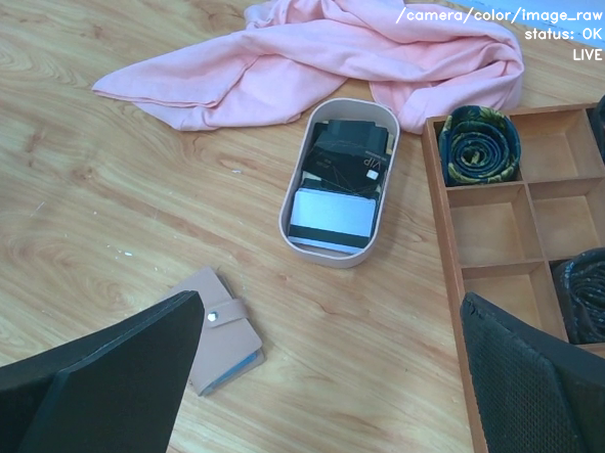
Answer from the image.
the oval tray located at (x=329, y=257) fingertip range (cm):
28.6
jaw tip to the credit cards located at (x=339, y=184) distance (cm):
33.7
